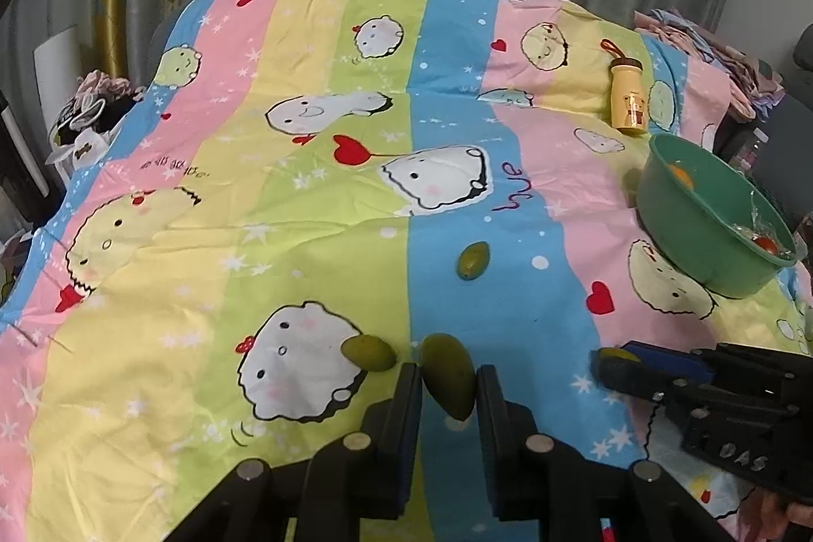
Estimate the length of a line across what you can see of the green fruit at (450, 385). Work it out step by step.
Actual size ≈ 3.2 cm
Endpoints: (439, 333), (458, 420)
Size in the image = sqrt((458 - 439)^2 + (420 - 333)^2) = 89 px
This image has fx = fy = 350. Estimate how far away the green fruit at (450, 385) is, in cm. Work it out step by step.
Distance = focal length * actual size / size in the image = 350 * 3.2 / 89 = 12.6 cm
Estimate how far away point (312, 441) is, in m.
0.141
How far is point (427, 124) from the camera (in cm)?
40.0
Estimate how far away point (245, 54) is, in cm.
39.1
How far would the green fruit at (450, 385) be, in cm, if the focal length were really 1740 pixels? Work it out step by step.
Distance = focal length * actual size / size in the image = 1740 * 3.2 / 89 = 62.6 cm
